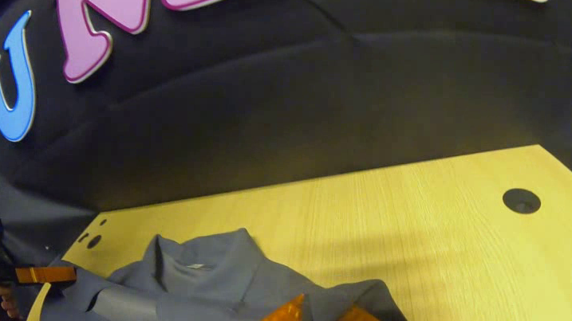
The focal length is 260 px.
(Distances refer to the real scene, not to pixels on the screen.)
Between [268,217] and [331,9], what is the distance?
31.8cm

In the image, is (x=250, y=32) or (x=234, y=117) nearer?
(x=250, y=32)

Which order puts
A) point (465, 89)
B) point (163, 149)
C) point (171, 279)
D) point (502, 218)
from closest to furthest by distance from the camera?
point (502, 218) → point (465, 89) → point (171, 279) → point (163, 149)

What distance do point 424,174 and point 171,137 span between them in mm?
379

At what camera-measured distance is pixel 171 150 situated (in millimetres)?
377

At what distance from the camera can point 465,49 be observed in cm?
22.6

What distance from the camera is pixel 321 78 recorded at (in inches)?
11.15

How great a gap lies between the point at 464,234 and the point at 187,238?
15.76 inches

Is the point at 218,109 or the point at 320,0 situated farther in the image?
the point at 218,109

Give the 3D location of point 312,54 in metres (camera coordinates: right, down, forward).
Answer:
(0.026, -0.135, 0.263)

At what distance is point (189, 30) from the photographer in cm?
24.1

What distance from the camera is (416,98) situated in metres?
0.287

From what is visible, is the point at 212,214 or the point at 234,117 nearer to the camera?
the point at 234,117

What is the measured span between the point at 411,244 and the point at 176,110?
0.346m

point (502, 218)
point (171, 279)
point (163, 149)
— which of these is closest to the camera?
point (502, 218)

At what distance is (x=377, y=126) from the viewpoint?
325 mm

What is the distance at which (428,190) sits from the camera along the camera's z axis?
11.98 inches

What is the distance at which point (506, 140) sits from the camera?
30.5 centimetres

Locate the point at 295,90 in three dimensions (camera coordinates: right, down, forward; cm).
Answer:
(1.0, -9.6, 29.7)

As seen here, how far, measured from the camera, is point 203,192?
455 millimetres

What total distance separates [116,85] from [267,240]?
1.071ft

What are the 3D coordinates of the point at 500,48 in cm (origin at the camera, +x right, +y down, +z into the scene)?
(26.2, -17.7, 20.9)

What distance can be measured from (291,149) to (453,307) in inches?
11.85
